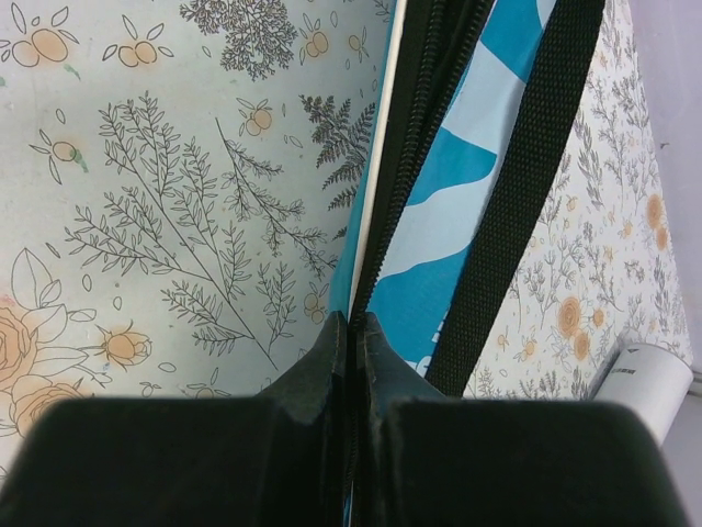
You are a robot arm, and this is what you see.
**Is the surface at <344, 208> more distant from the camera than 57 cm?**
Nope

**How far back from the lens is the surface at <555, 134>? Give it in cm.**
17.5 cm

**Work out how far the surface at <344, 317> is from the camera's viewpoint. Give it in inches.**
5.4 in

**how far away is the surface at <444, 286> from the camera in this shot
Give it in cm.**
18.8 cm

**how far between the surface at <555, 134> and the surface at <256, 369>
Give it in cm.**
18.7 cm

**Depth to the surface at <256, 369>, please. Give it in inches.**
9.4 in

